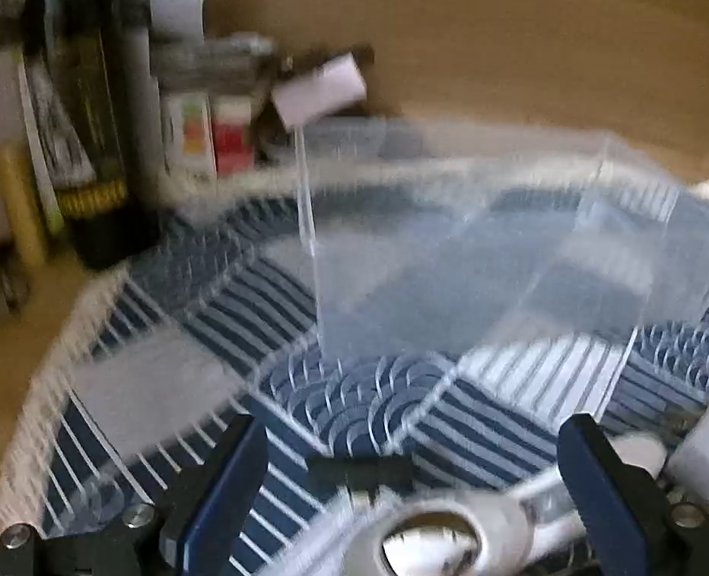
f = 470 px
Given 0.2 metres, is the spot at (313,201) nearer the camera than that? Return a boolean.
false
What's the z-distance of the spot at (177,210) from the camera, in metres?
about 0.341 metres
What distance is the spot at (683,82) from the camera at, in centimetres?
about 38.2 centimetres
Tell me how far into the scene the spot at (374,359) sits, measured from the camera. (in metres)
about 0.228 metres
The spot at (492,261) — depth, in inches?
about 7.9 inches
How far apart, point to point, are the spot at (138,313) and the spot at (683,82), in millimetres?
about 554 millimetres
